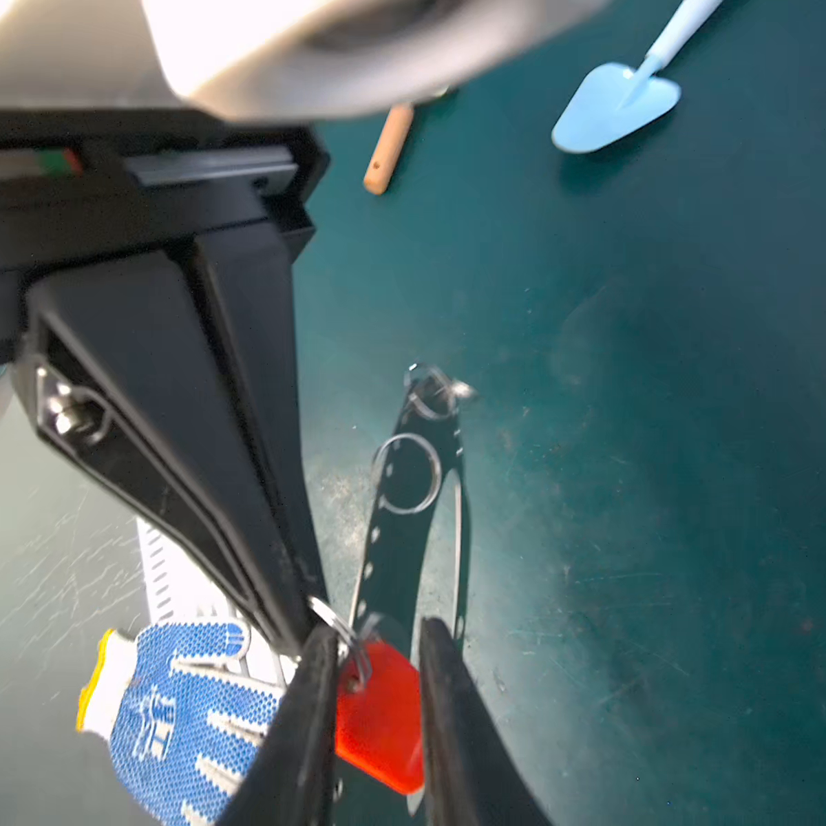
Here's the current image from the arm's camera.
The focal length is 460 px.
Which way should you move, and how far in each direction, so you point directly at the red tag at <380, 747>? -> right by 0.1 in and down by 0.8 in
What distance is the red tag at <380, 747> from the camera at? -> ~3.8 in
